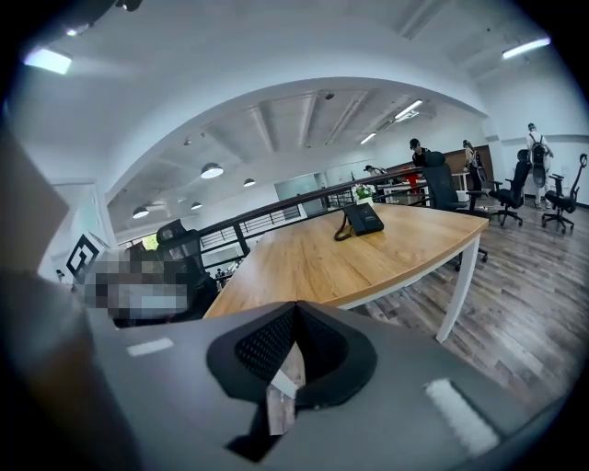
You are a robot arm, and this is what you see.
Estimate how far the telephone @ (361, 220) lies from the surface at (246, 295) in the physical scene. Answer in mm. 529 millimetres
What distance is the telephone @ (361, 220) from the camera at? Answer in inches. 22.6 inches
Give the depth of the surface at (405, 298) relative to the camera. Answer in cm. 89.0 centimetres
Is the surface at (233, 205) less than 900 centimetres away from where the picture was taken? Yes
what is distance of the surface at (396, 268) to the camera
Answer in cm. 29.0 centimetres
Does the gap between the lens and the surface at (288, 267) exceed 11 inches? Yes
